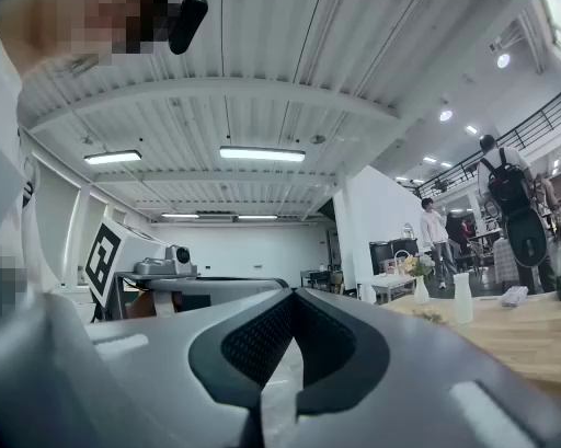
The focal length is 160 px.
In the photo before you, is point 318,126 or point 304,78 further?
point 318,126

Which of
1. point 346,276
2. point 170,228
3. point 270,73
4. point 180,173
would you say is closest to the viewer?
point 270,73

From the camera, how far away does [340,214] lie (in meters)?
3.687

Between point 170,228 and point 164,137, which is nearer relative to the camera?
point 164,137

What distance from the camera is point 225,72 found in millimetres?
1218

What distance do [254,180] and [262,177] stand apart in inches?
6.15

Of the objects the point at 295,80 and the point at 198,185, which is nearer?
the point at 295,80

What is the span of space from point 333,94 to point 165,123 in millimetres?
2113

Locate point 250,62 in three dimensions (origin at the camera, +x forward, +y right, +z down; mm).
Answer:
(1145, -326, -1493)

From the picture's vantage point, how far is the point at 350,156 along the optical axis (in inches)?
104.97

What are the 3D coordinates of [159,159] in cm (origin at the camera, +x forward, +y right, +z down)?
(245.5, -213.8, -107.2)

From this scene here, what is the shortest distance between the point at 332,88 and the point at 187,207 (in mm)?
4594

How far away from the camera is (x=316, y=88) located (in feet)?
4.568

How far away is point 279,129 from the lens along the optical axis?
2.062m

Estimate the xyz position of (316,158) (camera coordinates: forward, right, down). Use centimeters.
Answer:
(274.5, 62.1, -116.8)

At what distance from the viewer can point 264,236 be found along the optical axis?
5558mm

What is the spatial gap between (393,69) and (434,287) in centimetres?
351.4

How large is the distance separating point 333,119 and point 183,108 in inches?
74.84

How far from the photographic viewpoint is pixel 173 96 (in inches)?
49.29

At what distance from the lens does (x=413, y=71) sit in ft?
3.261

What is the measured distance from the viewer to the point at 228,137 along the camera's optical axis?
7.066 feet

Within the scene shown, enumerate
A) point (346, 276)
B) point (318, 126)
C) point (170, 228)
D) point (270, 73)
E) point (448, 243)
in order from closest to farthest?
point (270, 73), point (318, 126), point (448, 243), point (346, 276), point (170, 228)

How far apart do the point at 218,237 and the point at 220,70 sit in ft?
15.905
